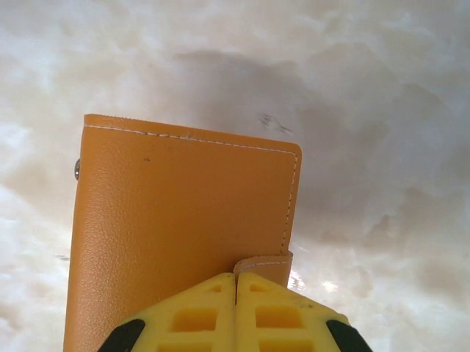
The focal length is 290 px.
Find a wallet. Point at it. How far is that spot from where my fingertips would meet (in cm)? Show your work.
Where the fingertips would meet: pixel (237, 288), depth ≈ 9.3 cm
Wallet: pixel (181, 205), depth ≈ 9.2 cm
Forward = object depth - fingertip depth = 9.2 - 9.3 = -0.1 cm
Right of the fingertips ≈ -1.8 cm
Down from the fingertips ≈ -2.7 cm
Straight-line distance = sqrt(forward^2 + right^2 + down^2) = sqrt((-0.1)^2 + (-1.8)^2 + (-2.7)^2) = 3.2 cm
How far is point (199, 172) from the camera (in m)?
0.09
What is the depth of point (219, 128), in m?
0.14
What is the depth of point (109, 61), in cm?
14.1
